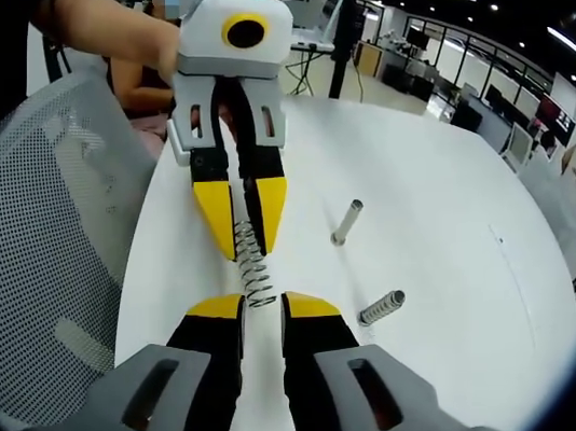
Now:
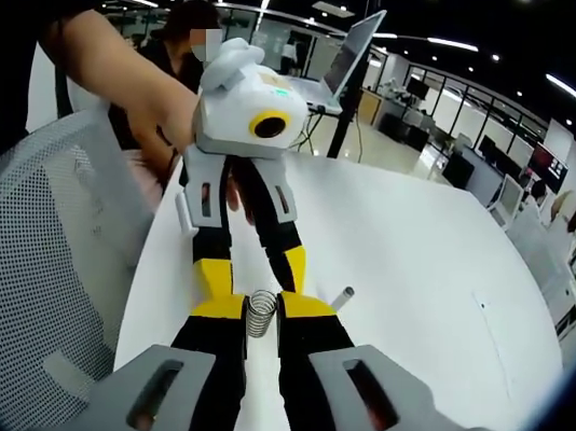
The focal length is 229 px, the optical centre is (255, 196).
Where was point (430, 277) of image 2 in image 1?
[445, 206]
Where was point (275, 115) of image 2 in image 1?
[249, 18]
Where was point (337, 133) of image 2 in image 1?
[335, 75]
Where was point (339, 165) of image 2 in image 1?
[341, 105]
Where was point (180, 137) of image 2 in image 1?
[167, 69]
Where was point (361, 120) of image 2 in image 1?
[363, 72]
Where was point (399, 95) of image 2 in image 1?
[400, 46]
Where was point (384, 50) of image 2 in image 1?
[380, 3]
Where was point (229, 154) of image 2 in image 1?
[214, 75]
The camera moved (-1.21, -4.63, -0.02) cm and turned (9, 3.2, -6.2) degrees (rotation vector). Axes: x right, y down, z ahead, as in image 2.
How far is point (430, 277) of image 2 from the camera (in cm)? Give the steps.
In image 1: (445, 206)
Lens distortion: too large to triangulate
Estimated depth ≈ 29.4 cm
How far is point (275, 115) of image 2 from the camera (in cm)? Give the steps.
In image 1: (249, 18)
Lens distortion: too large to triangulate
Estimated depth ≈ 14.2 cm
